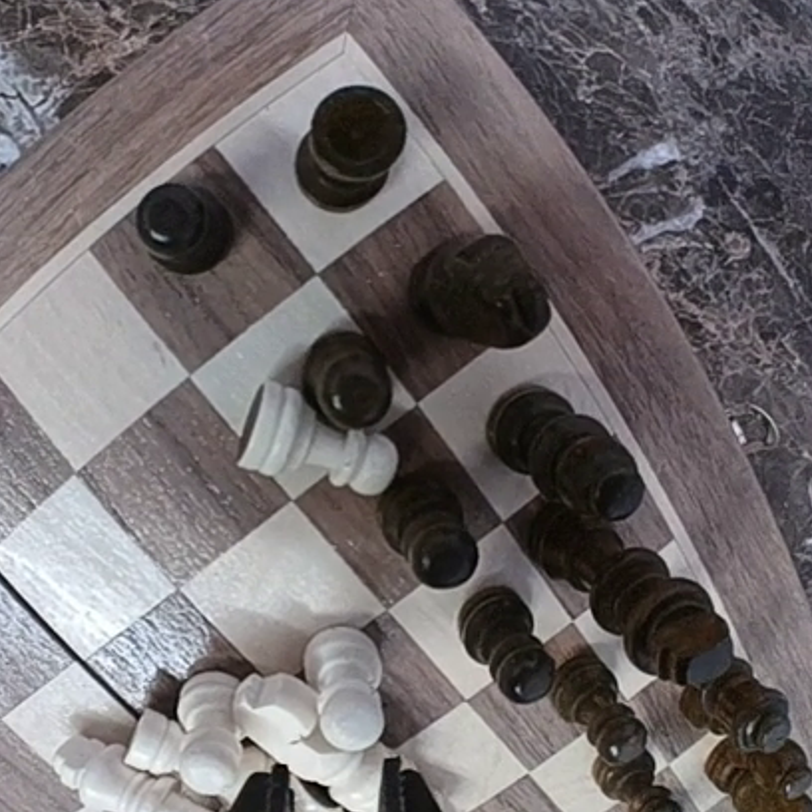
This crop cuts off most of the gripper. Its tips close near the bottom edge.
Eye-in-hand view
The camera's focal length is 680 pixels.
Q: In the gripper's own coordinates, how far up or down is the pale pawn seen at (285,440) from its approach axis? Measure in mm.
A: up by 41 mm
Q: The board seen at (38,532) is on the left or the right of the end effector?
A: left
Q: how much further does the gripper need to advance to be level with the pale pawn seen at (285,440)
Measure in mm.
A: around 40 mm
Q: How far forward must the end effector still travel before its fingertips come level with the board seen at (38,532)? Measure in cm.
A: around 4.6 cm
